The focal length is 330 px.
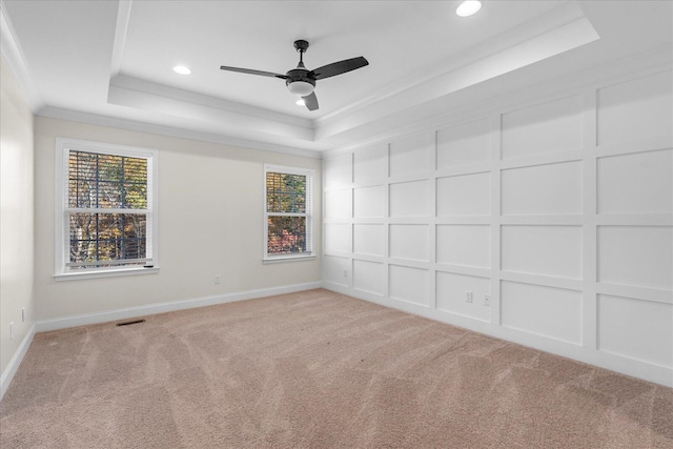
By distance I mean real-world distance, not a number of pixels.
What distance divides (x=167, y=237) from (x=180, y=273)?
1.71 ft

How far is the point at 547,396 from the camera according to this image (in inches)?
88.5

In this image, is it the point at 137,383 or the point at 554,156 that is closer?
the point at 137,383

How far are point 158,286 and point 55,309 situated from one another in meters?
1.02

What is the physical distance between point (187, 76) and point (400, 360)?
353cm

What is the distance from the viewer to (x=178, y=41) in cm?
282

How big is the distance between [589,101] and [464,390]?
2.58 metres

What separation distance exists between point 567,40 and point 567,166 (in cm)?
104

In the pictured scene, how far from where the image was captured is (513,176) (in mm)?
3295

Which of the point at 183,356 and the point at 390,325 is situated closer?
the point at 183,356

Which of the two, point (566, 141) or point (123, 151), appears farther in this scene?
point (123, 151)

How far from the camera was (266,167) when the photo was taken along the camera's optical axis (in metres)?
5.21

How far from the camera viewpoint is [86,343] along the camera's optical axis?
10.6 feet

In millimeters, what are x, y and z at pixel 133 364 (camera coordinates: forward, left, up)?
(2760, 1704, -1171)

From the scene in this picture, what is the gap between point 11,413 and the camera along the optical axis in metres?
2.05

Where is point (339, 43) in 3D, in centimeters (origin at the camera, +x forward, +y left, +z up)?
(287, -2, 158)

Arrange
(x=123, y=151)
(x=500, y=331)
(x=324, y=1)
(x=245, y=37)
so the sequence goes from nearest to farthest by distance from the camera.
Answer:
1. (x=324, y=1)
2. (x=245, y=37)
3. (x=500, y=331)
4. (x=123, y=151)

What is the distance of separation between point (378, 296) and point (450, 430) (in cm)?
287

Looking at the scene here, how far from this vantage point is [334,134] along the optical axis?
4680 millimetres

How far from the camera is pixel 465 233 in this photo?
370cm

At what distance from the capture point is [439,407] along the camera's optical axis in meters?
2.12

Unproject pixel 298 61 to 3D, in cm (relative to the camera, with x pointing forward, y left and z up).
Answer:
(321, 37, 158)

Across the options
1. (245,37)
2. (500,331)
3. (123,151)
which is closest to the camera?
(245,37)
